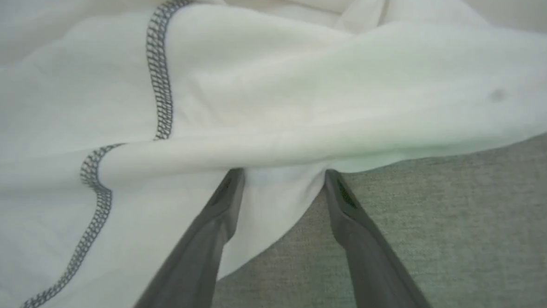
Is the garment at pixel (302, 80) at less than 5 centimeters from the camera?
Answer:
no
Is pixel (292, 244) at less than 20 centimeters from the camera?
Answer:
yes
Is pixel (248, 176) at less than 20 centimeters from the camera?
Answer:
yes
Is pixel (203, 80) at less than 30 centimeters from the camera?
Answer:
yes
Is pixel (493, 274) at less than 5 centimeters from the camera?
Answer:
no
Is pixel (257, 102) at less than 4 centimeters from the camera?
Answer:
no
